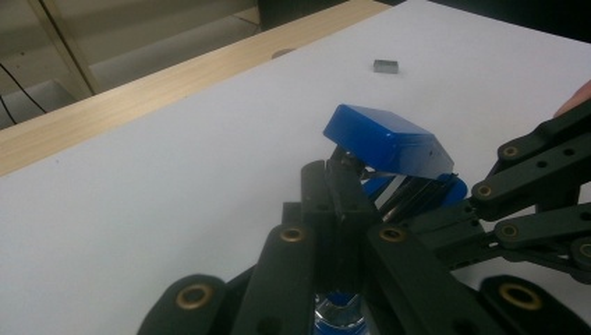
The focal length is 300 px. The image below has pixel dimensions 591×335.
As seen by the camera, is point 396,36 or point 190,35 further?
point 190,35

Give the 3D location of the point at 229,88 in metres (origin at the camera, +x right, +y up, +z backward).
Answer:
(-0.063, 0.075, -0.286)

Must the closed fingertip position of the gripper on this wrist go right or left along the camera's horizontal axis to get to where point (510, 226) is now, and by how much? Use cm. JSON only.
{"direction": "right", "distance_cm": 6.6}

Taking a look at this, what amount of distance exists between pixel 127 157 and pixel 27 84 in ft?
3.88

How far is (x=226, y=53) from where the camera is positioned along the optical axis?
381mm

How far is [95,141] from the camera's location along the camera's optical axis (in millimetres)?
234

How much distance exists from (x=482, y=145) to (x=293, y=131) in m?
0.15

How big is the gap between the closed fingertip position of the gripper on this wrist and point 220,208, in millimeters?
99

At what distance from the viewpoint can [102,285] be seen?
158 millimetres

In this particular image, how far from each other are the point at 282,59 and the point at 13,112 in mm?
1194

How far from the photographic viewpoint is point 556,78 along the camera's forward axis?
302mm

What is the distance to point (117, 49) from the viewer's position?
3.996 feet

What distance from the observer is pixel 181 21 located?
4.383 feet

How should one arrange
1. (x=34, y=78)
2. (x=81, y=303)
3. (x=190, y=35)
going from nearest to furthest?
1. (x=81, y=303)
2. (x=34, y=78)
3. (x=190, y=35)

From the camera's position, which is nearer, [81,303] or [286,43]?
[81,303]

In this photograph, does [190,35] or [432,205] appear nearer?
[432,205]

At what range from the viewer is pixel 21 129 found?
278 mm

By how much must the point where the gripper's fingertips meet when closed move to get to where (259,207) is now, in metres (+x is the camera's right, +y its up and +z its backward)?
(-0.032, -0.018, -0.079)

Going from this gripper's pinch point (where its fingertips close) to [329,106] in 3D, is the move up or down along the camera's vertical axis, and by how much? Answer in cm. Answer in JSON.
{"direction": "up", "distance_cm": 6.1}

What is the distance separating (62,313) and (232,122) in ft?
0.54

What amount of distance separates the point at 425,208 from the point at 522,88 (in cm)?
21.2

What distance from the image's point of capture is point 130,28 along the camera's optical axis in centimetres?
121.3

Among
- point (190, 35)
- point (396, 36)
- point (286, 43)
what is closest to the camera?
point (396, 36)

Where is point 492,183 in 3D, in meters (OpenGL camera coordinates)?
(0.076, -0.006, -0.116)

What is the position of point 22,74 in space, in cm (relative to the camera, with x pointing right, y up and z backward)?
(-92.7, 31.6, -102.1)

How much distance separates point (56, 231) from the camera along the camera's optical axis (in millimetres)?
180

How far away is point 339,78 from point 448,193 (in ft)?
0.53
